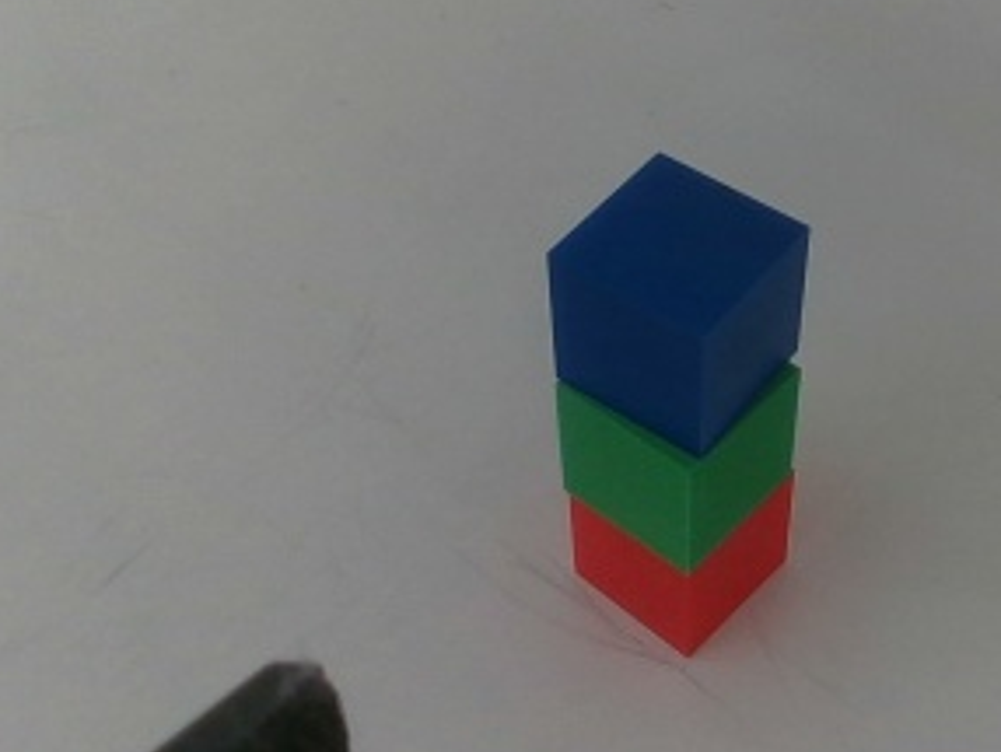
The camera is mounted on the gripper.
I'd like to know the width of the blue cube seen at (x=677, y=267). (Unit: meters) Close to 0.072 m.
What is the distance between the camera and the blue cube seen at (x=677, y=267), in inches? Roughly 16.1 in.
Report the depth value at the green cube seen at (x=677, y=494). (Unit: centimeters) Maybe 44.3 cm.
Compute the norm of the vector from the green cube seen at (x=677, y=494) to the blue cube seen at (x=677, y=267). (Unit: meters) Around 0.071 m, point to point.
